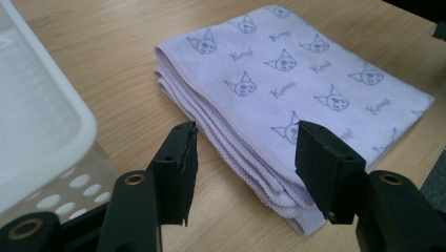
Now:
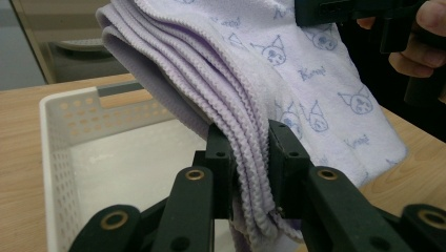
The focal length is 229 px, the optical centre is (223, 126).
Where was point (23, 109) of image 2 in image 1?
out of view
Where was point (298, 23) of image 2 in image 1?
moved
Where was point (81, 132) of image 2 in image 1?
out of view
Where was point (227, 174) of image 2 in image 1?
on the gripper
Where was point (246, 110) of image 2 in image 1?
moved
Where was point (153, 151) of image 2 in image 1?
out of view
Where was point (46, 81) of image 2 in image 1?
out of view
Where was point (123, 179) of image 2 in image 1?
out of view
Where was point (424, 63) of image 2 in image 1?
out of view
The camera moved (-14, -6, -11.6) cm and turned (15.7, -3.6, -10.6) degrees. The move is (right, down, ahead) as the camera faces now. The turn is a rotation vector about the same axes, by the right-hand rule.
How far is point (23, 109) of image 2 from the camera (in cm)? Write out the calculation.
Same point in image 1: out of view, so can't triangulate
Depth by eye ≈ 38.2 cm
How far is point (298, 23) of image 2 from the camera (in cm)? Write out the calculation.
Same point in image 1: it moved, so can't triangulate
Depth by eye ≈ 18.8 cm
